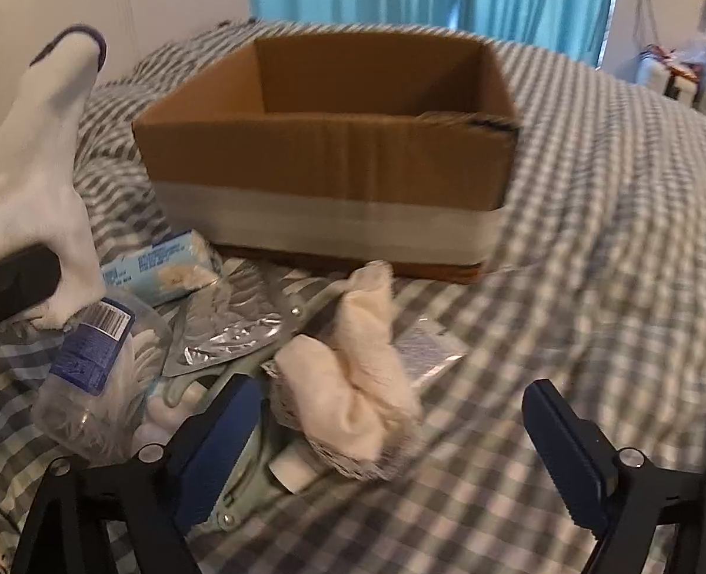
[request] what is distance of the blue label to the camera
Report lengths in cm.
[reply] 13.1 centimeters
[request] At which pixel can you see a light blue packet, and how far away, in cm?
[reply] (163, 267), 17.6 centimeters
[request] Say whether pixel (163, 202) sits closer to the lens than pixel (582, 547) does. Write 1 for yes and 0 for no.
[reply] 0
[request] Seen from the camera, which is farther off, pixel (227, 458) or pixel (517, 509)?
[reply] Pixel (517, 509)
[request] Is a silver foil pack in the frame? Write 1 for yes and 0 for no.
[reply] 1
